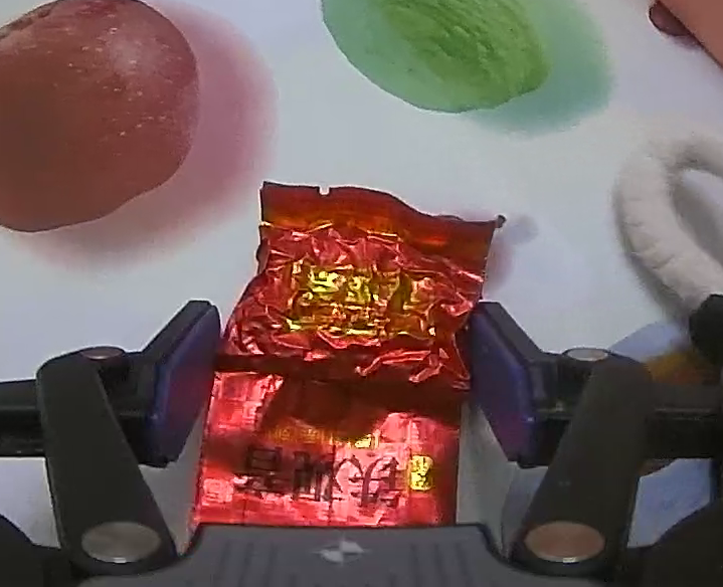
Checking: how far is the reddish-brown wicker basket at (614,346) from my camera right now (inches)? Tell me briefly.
The camera can't see the reddish-brown wicker basket from here.
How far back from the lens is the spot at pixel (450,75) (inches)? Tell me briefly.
The spot at pixel (450,75) is at a depth of 9 in.
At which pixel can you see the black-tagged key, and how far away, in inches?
I can't see the black-tagged key here.
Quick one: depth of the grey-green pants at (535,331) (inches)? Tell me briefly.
The camera can't see the grey-green pants from here.
